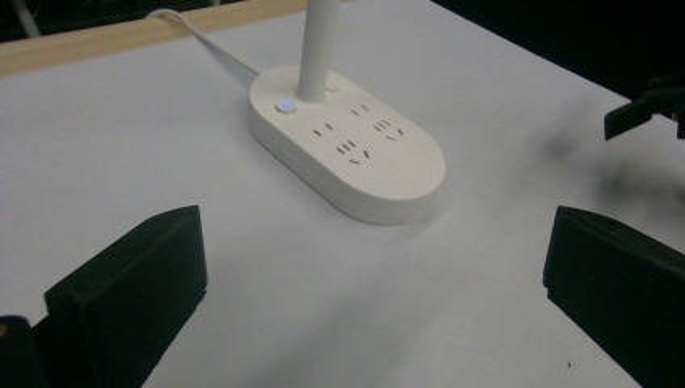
Q: Can you measure the white stem @ x=317, y=49 to the spot at pixel x=233, y=230, in m? Roughly is fine. Format: JSON
A: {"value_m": 0.14}
Q: how far past the spot at pixel x=278, y=104 is the spot at pixel x=651, y=196, depth-wise
[m] Roughly is fine. Format: JSON
A: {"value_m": 0.07}
Q: Depth check: which is nearer the camera, the spot at pixel x=304, y=324 or the spot at pixel x=315, y=253? Format: JSON
A: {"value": "spot at pixel x=304, y=324"}
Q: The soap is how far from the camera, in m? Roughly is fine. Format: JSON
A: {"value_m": null}
